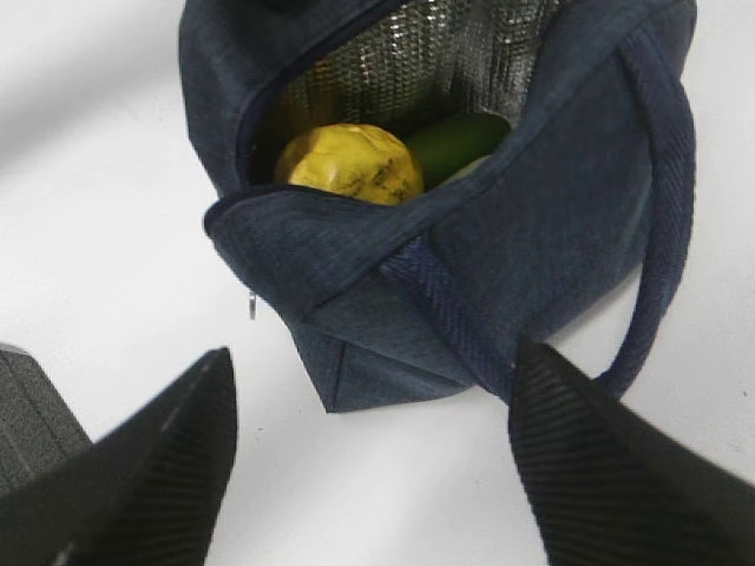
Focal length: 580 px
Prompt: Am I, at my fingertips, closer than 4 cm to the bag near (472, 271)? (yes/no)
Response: no

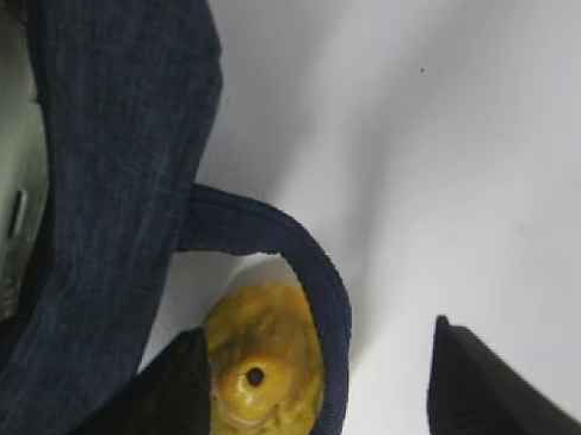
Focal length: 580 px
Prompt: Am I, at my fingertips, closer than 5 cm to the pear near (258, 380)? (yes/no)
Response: no

